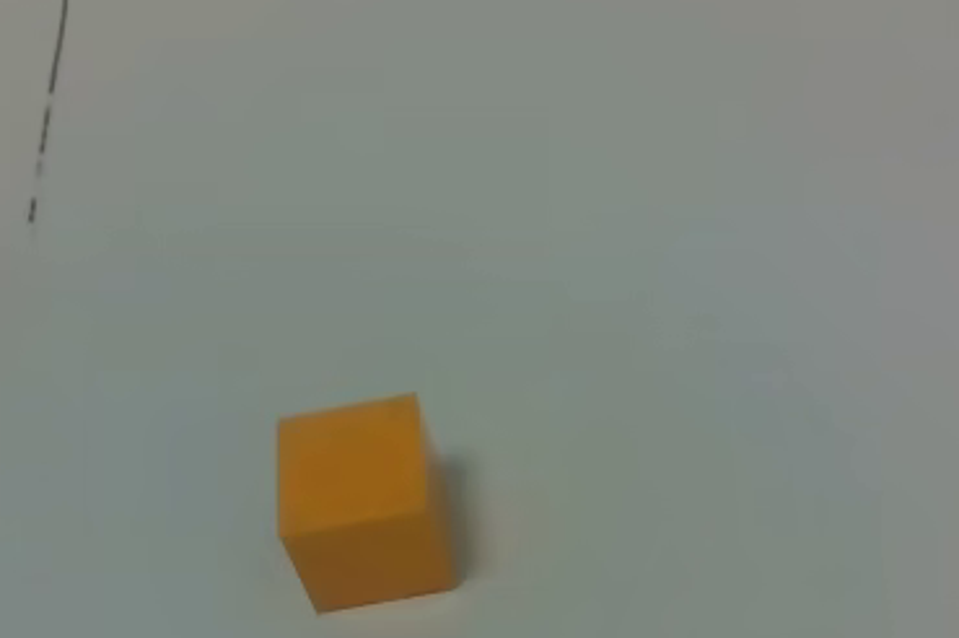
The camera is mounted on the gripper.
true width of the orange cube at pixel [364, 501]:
0.044 m
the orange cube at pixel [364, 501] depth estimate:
0.409 m
